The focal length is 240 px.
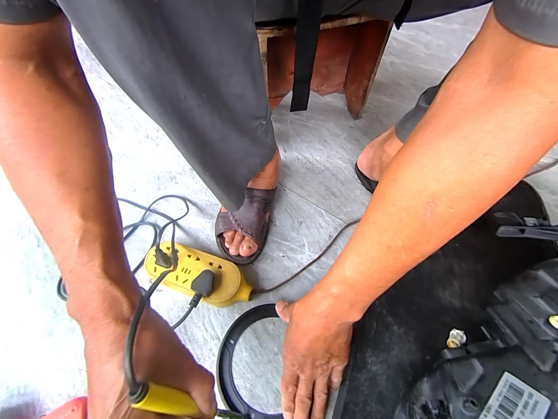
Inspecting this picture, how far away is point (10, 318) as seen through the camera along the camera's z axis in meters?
0.382

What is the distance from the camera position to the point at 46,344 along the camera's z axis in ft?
1.197

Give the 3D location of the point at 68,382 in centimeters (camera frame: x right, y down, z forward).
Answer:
(-30.1, 24.7, 34.3)

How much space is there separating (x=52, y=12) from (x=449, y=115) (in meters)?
0.315

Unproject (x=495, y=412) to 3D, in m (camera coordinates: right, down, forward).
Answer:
(0.186, 0.174, 0.206)

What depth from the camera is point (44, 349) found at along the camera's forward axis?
36.1cm

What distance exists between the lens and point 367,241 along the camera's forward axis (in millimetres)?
226

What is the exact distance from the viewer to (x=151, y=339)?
198 millimetres

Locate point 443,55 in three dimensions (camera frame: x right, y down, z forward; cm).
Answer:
(57.5, -53.6, 83.6)

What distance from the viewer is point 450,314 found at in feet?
1.297

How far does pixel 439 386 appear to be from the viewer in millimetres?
240

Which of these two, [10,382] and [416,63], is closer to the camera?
[10,382]

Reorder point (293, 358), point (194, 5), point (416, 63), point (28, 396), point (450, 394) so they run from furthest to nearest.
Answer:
point (416, 63)
point (28, 396)
point (293, 358)
point (450, 394)
point (194, 5)

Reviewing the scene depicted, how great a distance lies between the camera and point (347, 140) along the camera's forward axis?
614 millimetres

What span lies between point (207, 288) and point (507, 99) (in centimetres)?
38.5

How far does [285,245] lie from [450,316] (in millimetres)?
298

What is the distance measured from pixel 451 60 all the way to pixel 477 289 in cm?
78.5

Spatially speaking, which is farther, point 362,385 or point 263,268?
point 263,268

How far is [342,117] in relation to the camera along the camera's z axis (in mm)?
665

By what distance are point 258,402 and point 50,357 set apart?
31.8 cm

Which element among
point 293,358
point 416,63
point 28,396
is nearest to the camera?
point 293,358

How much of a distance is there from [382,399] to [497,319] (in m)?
0.186

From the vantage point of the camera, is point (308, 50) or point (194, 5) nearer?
point (194, 5)
